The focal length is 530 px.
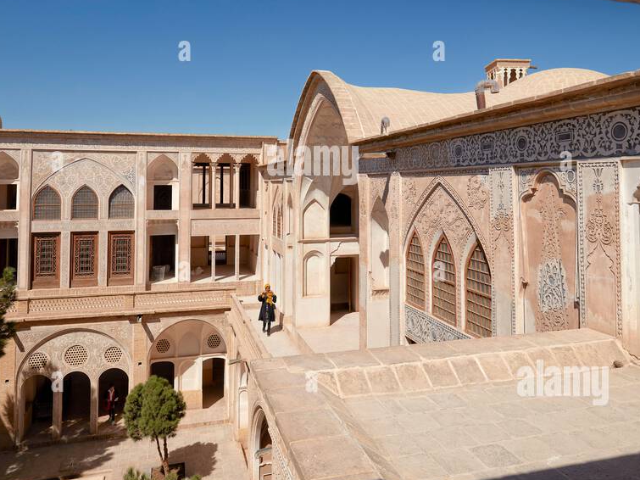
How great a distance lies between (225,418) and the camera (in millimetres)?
16098

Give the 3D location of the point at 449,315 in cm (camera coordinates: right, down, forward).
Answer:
(209, 119, 877)

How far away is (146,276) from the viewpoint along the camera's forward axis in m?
16.4

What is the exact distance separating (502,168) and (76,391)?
52.5ft

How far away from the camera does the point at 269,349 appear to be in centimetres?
1297

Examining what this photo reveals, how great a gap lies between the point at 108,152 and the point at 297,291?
23.9 ft

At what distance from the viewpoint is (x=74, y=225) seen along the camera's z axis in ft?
52.1

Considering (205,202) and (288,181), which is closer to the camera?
(288,181)

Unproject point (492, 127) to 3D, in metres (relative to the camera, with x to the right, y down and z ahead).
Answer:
(2.31, -1.52, 7.11)

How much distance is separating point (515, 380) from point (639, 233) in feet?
6.26

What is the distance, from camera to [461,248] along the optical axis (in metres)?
8.12

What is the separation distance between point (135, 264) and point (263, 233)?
167 inches

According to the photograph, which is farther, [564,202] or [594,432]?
[564,202]

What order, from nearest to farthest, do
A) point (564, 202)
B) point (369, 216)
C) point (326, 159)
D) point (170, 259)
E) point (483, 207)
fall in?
point (564, 202)
point (483, 207)
point (369, 216)
point (326, 159)
point (170, 259)

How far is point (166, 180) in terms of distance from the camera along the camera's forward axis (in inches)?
790

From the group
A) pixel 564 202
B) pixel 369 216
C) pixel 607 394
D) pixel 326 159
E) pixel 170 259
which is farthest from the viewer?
pixel 170 259

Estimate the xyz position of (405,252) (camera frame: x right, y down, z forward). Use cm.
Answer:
(158, 21, 997)

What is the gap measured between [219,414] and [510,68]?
1358 cm

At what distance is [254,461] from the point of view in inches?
243

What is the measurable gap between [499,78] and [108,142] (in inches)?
468

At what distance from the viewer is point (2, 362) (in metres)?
15.1

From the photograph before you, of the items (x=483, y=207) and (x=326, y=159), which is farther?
(x=326, y=159)

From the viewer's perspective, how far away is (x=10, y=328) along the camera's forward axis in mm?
12960
